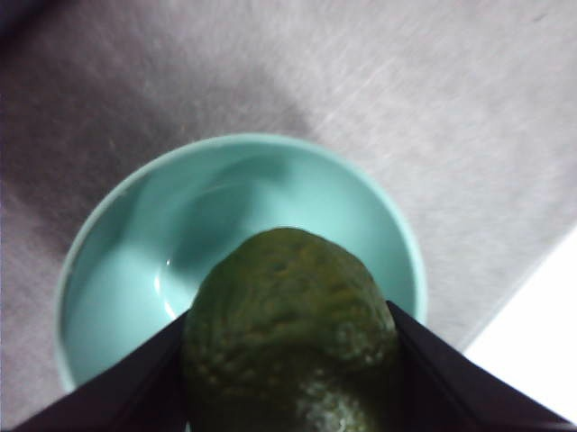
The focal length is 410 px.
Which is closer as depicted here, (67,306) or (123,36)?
(67,306)

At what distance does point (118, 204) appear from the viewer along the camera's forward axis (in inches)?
5.19

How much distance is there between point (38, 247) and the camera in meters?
0.169

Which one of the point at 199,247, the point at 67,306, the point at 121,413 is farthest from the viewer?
the point at 199,247

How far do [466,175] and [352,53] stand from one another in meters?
0.087

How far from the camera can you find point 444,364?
0.277 ft

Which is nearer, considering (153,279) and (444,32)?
(153,279)

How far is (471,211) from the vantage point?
0.722 feet

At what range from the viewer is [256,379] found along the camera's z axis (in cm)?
7.6

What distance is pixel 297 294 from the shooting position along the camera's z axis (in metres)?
0.084

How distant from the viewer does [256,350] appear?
0.254 ft

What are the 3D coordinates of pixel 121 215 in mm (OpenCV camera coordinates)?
(-58, 0, 138)

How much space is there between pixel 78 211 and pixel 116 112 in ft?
0.146

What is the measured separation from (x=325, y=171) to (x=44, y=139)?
0.372 ft

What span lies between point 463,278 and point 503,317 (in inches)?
1.57

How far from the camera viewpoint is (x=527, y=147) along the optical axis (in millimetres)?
224

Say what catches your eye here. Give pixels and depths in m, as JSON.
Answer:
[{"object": "bowl", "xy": [109, 271], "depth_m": 0.144}, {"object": "avocado", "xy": [288, 334], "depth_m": 0.079}]

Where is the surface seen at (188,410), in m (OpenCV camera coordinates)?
(-0.022, 0.041, 0.087)
